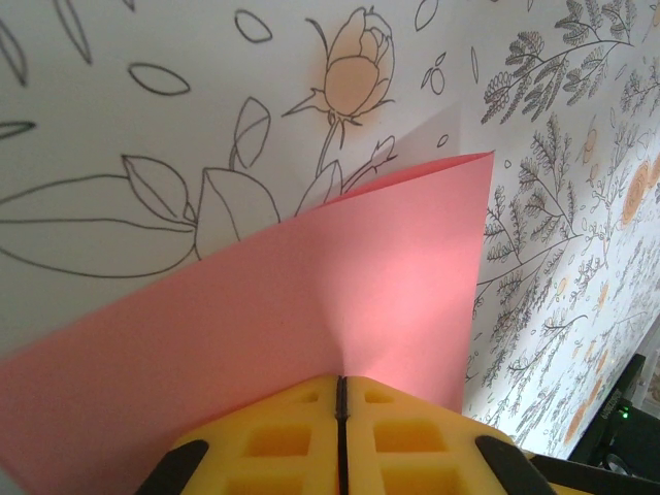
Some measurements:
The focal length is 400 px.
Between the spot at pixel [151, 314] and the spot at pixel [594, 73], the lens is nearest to the spot at pixel [151, 314].
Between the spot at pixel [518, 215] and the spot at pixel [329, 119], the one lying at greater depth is the spot at pixel [518, 215].
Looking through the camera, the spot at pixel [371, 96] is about 75 mm away.
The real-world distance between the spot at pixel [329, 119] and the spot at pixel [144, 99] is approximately 31 mm.
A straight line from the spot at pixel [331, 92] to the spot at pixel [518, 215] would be 92 mm long.
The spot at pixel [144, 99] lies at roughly 50 mm from the camera.
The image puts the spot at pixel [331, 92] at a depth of 69 mm.
